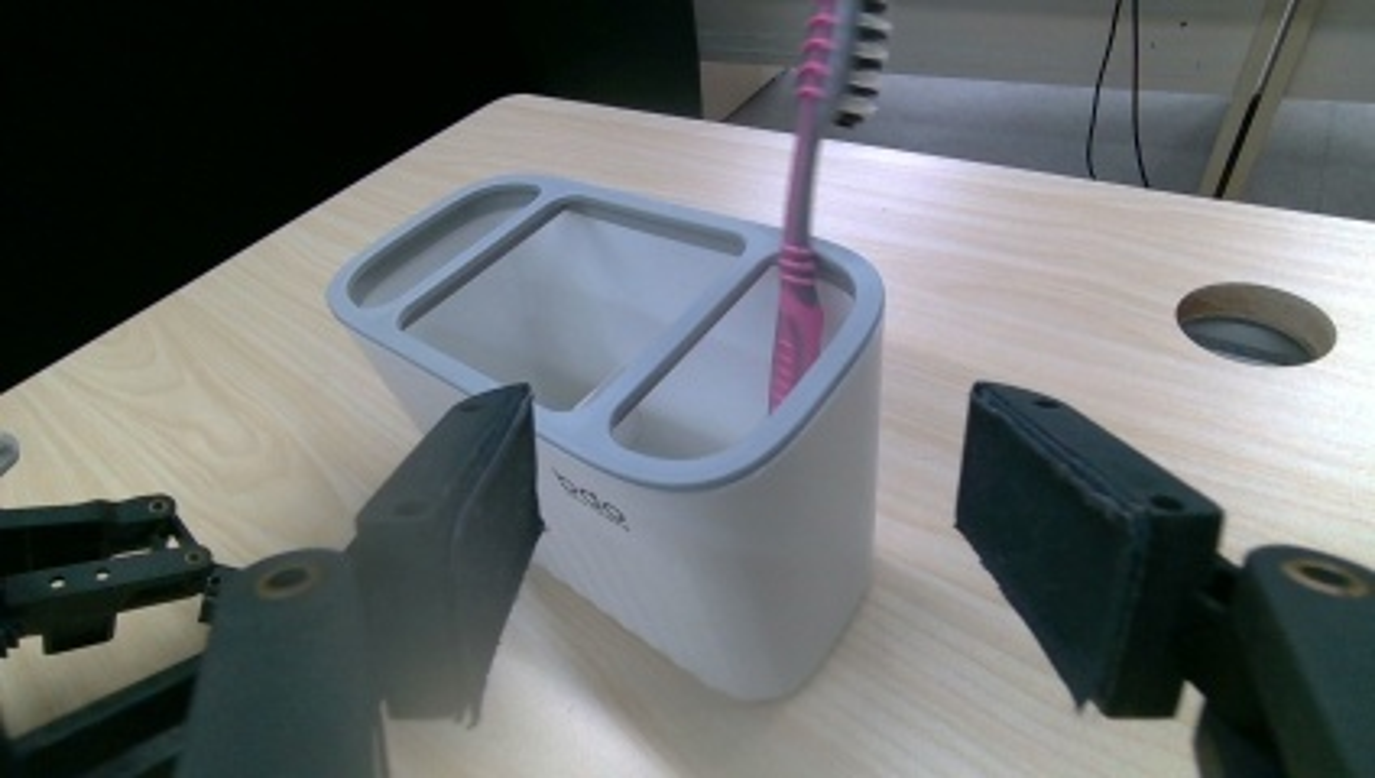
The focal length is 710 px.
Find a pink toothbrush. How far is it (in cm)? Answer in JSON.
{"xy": [796, 277], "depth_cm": 16.3}
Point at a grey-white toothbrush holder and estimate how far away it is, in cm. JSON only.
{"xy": [715, 536], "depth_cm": 13.7}
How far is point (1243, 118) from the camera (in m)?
1.17
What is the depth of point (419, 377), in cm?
17.3
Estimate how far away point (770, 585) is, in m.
0.15
